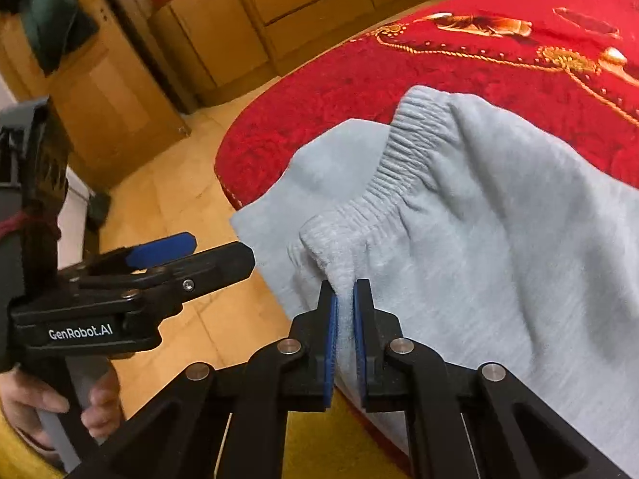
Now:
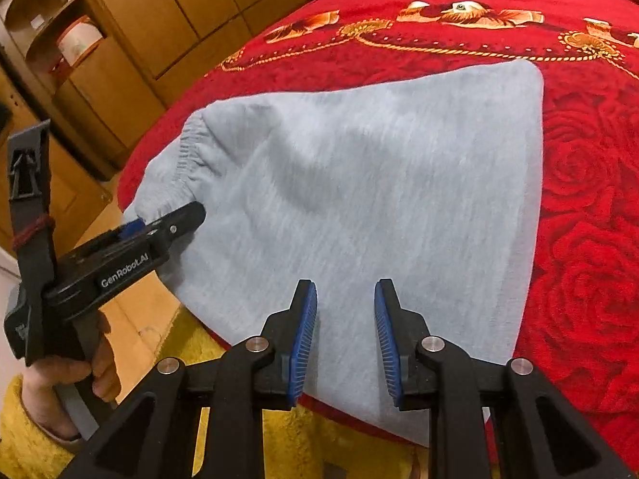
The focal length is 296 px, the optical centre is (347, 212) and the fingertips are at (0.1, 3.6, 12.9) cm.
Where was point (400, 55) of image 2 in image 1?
[631, 129]
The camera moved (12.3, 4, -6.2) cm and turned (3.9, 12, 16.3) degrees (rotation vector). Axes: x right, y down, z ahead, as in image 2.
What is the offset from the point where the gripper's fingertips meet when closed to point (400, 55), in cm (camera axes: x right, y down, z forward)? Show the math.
In image 1: (631, 129)
Lens distortion: too large to triangulate
Depth by eye ≈ 26.7 cm
Right of the camera ≈ 5.4 cm
Down from the camera ≈ -15.9 cm
Offset = (right, down, depth) - fingertips = (5.4, -15.9, 26.7) - (0.1, 3.6, 12.9) = (5.3, -19.5, 13.8) cm
Would closing now pinch that exact spot? no
